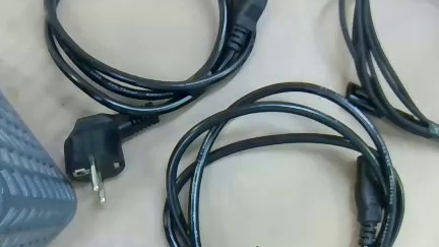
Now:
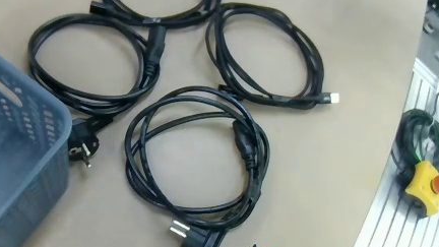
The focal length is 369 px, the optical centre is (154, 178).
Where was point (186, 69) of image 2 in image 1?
[300, 45]
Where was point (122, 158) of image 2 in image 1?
[162, 188]
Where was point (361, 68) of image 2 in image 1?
out of view
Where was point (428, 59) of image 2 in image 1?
out of view
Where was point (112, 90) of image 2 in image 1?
[165, 70]
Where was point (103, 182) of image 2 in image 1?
[126, 222]
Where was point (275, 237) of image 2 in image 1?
out of view
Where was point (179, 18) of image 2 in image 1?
out of view
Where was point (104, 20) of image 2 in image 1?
out of view
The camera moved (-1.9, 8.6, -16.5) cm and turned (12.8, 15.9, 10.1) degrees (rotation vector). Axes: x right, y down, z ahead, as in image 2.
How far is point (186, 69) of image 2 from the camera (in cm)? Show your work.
In image 1: (300, 45)
Lens distortion: too large to triangulate
Depth by eye ≈ 44.0 cm
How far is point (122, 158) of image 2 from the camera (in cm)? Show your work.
In image 1: (162, 188)
Lens distortion: small
Without the rotation = (162, 188) rotated by (-12.8, -15.9, -10.1) degrees = (66, 282)
Disparity in y = 282 - 158 = 124 px
Pixels from centre = 282 - 178 = 104 px
Depth = (focal length × move down - pixels from centre × move ahead) / disparity = (369 × 8.6 - 104 × (-16.5)) / 124 = (3173.4 - (-1716)) / 124 = 4889.4 / 124 = 39.4 cm
